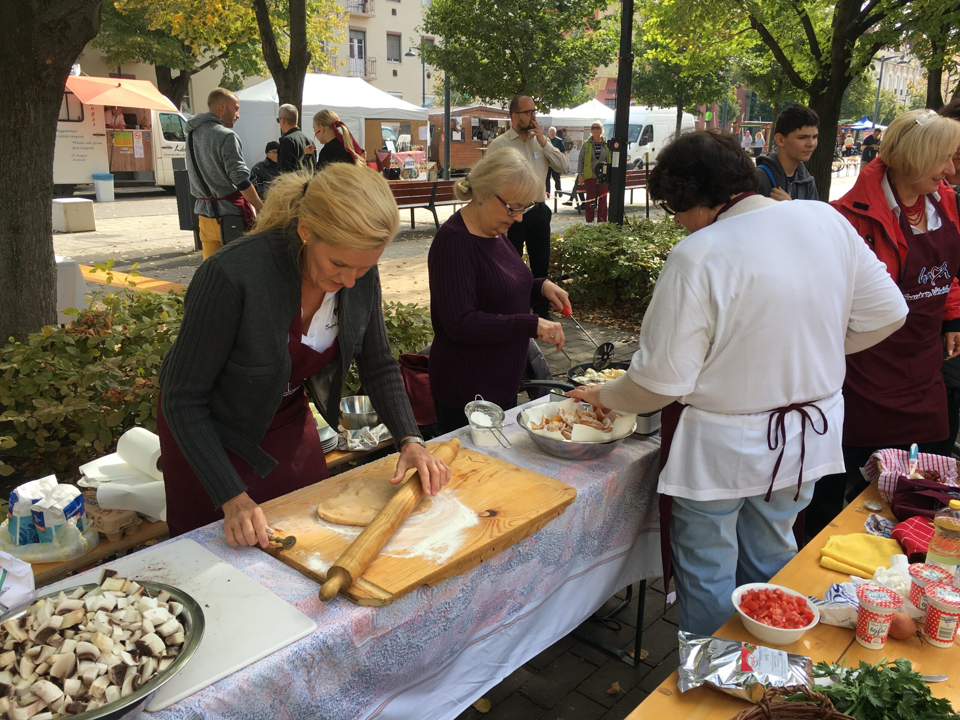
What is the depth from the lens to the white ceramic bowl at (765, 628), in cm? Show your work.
Opposite edges: (732, 594), (817, 623)
True span parallel to the image plane ~ 21.0 cm
Span in pixels = sqrt((817 - 732)**2 + (623 - 594)**2) = 90 px
Focal length ~ 750 px
Depth = focal length * true span / span in pixels = 750 * 21.0 / 90 = 175.0 cm
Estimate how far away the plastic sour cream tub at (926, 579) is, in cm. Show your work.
Opposite edges: (924, 563), (924, 611)
True span parallel to the image plane ~ 12.0 cm
Span in pixels = 611 - 563 = 48 px
Depth = focal length * true span / span in pixels = 750 * 12.0 / 48 = 187.5 cm
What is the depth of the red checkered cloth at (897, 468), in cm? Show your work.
Opposite edges: (868, 480), (953, 458)
True span parallel to the image plane ~ 29.8 cm
Span in pixels = sqrt((953 - 868)**2 + (480 - 458)**2) = 88 px
Depth = focal length * true span / span in pixels = 750 * 29.8 / 88 = 254.0 cm
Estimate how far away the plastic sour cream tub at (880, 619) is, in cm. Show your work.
Opposite edges: (878, 585), (878, 649)
True span parallel to the image plane ~ 14.9 cm
Span in pixels = 649 - 585 = 64 px
Depth = focal length * true span / span in pixels = 750 * 14.9 / 64 = 174.6 cm
